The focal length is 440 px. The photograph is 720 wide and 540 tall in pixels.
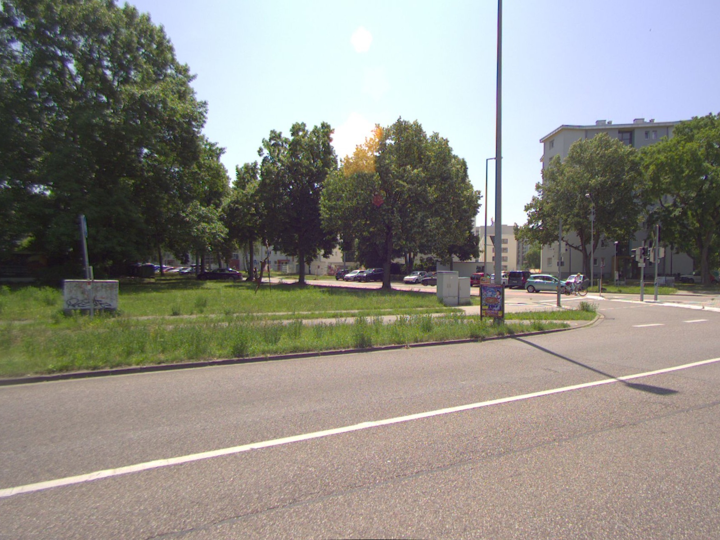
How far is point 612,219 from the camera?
48.9 metres

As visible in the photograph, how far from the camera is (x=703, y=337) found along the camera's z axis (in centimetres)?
1005

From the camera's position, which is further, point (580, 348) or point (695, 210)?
point (695, 210)

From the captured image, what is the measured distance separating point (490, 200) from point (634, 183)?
54431 mm

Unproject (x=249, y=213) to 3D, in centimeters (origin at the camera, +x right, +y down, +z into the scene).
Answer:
(-1063, -518, 4327)

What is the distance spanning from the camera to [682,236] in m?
49.9

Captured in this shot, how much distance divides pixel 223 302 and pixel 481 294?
10.7 metres

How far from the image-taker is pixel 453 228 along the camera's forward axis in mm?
30155

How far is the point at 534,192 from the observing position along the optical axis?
187 ft

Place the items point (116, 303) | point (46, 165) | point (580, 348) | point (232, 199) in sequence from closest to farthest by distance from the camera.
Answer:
point (580, 348) < point (116, 303) < point (46, 165) < point (232, 199)

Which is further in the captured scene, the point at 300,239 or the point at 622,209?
the point at 622,209

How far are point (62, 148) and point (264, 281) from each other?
15736 millimetres

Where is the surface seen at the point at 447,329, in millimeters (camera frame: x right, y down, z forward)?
(2086, 1359, 10444)

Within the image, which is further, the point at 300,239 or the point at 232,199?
the point at 232,199

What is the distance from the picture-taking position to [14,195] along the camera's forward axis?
94.8ft

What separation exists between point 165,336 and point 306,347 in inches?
101

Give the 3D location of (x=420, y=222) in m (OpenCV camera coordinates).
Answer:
(3.67, -2.76, 26.92)

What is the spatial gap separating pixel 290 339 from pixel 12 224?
26.8m

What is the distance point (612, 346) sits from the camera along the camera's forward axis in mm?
9031

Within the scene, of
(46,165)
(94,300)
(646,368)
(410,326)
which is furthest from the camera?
(46,165)

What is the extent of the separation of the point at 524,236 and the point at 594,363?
5482 cm

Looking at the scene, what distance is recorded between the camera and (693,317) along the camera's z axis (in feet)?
48.8

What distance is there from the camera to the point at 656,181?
44.0 metres
